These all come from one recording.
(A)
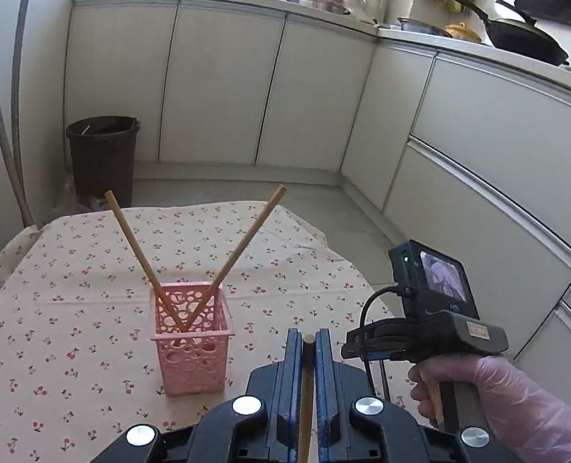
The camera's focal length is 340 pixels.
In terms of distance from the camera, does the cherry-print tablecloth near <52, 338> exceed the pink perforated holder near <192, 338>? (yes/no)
Yes.
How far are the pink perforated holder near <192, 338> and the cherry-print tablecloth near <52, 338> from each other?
About 22.5 cm.
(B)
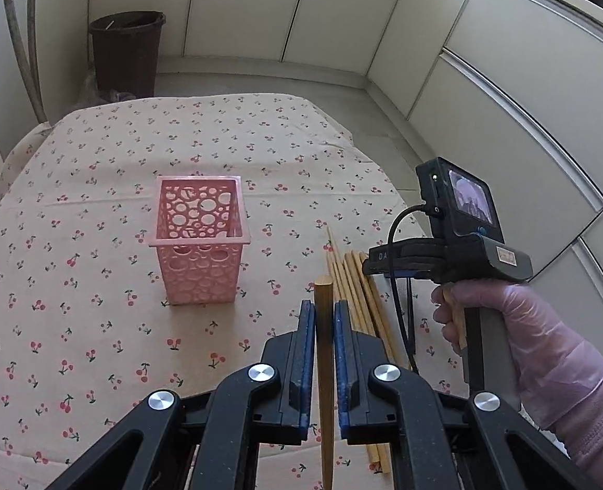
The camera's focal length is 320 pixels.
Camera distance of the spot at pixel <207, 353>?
It's about 27.3 cm away.
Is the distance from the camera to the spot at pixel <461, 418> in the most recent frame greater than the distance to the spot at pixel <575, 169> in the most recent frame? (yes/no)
No.
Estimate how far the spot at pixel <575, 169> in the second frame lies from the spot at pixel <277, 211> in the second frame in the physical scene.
approx 66.4 cm
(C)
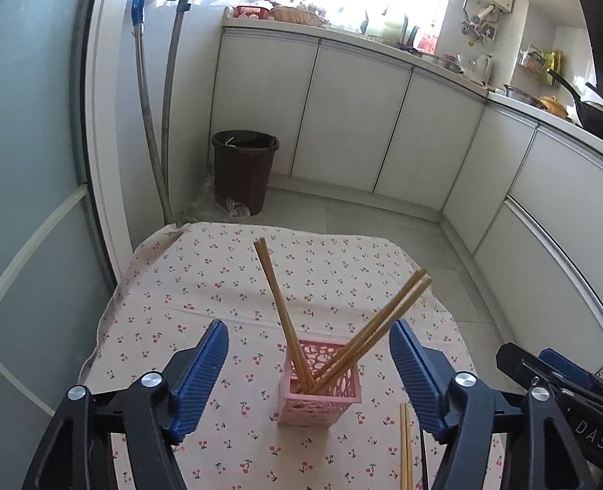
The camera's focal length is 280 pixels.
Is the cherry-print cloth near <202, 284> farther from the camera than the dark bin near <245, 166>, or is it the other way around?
The dark bin lies farther out.
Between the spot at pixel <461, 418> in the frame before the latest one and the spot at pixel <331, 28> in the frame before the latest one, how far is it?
About 135.4 cm.
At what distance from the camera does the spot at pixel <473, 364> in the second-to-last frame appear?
Approximately 19.5 cm.
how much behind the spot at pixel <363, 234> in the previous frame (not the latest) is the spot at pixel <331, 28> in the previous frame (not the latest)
The gap is 65.5 cm.
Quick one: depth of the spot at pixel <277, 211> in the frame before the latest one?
About 40.2 cm.
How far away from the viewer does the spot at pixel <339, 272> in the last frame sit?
Depth: 53.2 cm.
